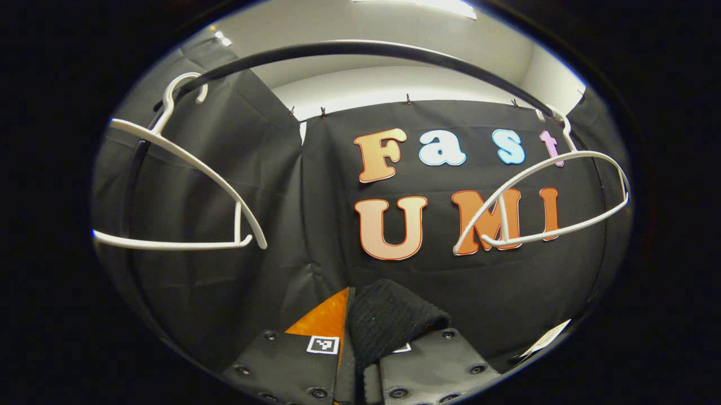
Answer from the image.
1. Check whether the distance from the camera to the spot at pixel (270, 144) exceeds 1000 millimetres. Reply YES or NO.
NO
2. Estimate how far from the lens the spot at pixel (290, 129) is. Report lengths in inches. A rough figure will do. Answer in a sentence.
From where the picture was taken, the spot at pixel (290, 129) is about 33 inches away.
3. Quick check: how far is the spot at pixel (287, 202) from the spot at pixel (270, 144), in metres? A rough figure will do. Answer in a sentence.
The real-world distance between the spot at pixel (287, 202) and the spot at pixel (270, 144) is approximately 0.31 metres.
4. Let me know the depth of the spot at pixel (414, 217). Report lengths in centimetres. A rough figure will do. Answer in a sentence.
The camera sees the spot at pixel (414, 217) at a depth of 72 centimetres.
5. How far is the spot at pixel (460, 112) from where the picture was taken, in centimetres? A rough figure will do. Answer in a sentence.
Along the camera's viewing axis, the spot at pixel (460, 112) is 74 centimetres out.
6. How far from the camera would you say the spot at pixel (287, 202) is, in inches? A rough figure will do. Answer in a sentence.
The distance from the camera to the spot at pixel (287, 202) is 30 inches.
